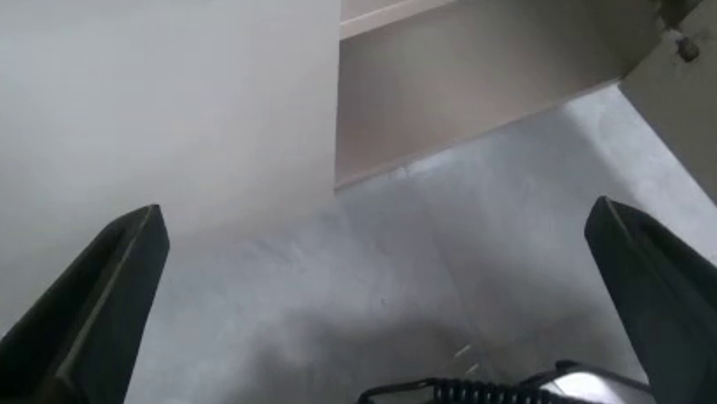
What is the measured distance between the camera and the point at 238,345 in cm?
68.9

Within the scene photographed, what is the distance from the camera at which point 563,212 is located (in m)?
0.761

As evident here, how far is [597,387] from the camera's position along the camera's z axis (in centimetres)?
48.6

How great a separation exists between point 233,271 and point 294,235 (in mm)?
90

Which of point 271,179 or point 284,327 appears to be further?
point 284,327

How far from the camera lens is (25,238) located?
0.380m

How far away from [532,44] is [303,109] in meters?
0.384

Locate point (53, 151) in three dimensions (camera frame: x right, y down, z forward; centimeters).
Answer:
(-16.0, -2.6, 29.7)

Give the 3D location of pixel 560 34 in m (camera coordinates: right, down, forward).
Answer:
(0.232, -0.192, 0.683)

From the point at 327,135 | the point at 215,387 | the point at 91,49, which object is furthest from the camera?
the point at 215,387

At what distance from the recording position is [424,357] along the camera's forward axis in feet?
2.291

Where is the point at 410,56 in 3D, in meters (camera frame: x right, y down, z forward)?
(0.057, -0.161, 0.659)

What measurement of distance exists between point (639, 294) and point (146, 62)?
23.3 cm

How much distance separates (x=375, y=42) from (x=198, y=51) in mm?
406

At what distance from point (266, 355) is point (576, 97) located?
475 mm

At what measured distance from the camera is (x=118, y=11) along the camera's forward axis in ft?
0.746

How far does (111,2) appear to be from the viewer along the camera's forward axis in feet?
0.723

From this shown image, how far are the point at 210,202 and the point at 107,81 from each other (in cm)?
22.1

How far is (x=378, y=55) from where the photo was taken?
25.80 inches

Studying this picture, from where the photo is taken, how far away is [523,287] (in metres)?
0.729

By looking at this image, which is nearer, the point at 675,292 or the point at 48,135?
the point at 675,292

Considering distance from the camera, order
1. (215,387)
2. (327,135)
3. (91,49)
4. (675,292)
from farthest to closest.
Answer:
(215,387), (327,135), (91,49), (675,292)

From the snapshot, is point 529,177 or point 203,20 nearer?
point 203,20
